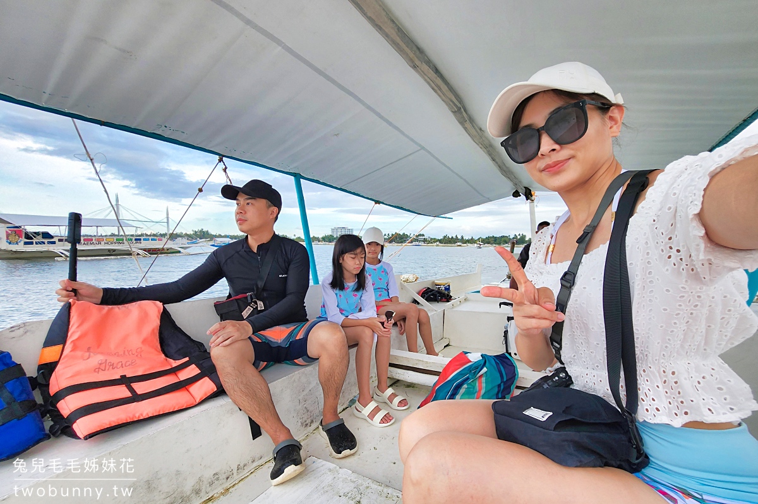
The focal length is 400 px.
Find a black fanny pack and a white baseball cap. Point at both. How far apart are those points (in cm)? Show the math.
Black fanny pack: at (575, 409), depth ≈ 58.0 cm
White baseball cap: at (544, 82), depth ≈ 63.1 cm
Gap across the image ≈ 49.8 cm
Depth gap = 63.1 − 58.0 = 5.1 cm
Distance = √(gap across the image² + depth gap²) = √(49.8² + 5.1²) = 50.1 cm
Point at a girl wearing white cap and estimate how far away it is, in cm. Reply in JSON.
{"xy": [390, 294], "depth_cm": 226.9}
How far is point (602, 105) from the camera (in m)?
0.631
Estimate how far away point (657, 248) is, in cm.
52.1
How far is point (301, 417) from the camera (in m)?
1.313
